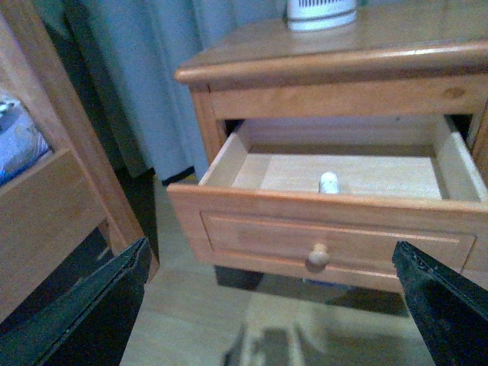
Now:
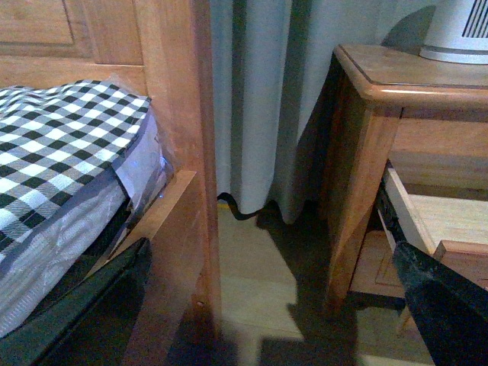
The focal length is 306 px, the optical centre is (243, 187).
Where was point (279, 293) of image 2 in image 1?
hidden
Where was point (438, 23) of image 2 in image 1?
out of view
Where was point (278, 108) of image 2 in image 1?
hidden
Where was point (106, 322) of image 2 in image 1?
on the gripper
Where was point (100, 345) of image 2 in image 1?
on the gripper
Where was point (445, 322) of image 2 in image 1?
on the gripper
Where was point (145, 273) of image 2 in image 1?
on the gripper
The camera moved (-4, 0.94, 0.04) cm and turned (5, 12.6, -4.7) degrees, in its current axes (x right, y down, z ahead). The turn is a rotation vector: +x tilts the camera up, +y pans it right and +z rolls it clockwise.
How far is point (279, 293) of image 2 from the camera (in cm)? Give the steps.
Match in image 1: hidden, so can't triangulate
Depth by eye ≈ 69.5 cm
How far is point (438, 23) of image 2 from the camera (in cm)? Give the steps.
Match in image 1: out of view, so can't triangulate
Depth by eye ≈ 50.4 cm
